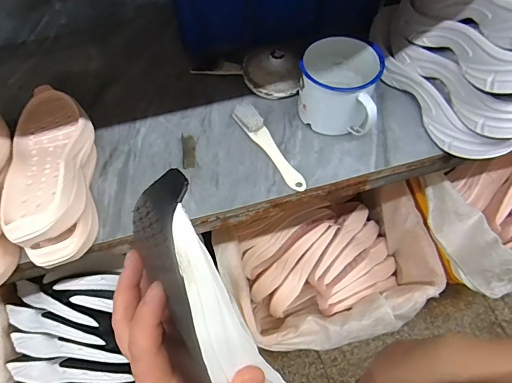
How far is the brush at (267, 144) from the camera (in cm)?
54.6
